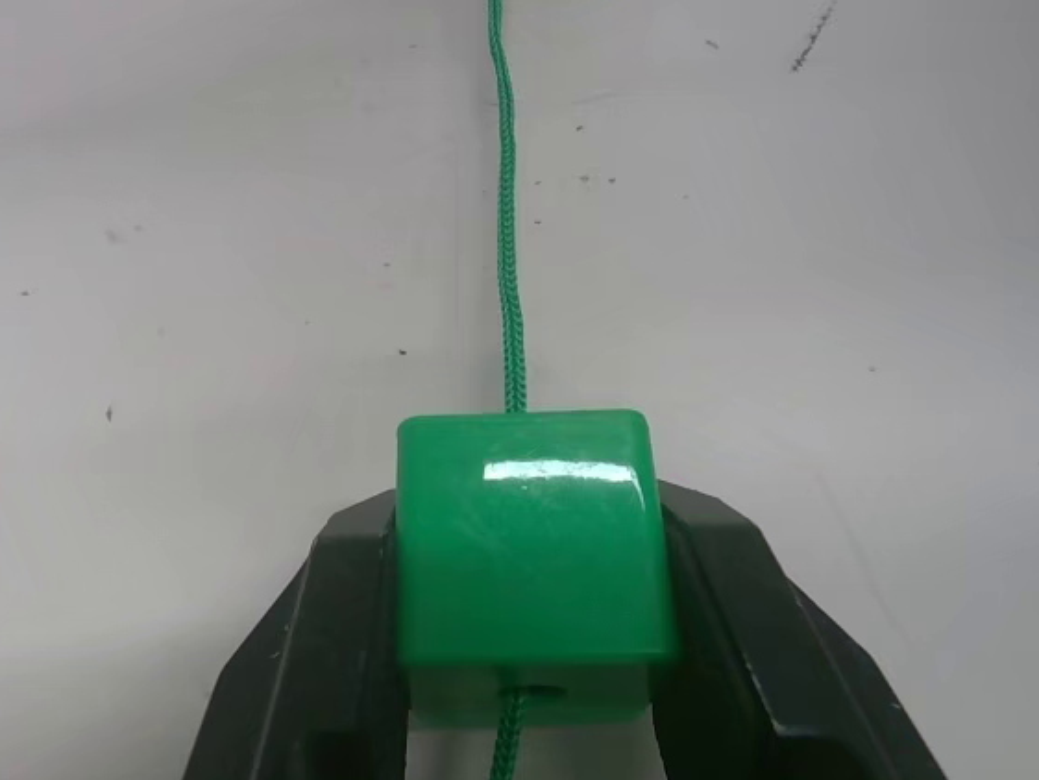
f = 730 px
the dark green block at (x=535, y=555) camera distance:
7.4 centimeters.
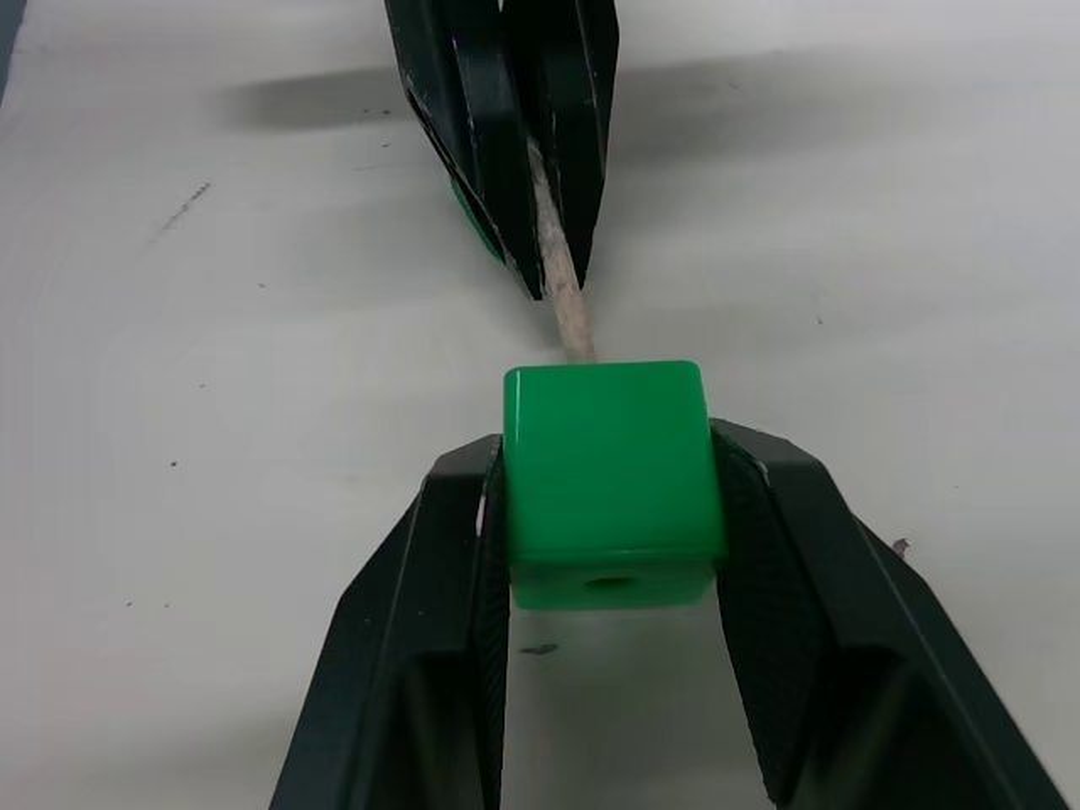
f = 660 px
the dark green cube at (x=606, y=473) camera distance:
8.1 centimeters.
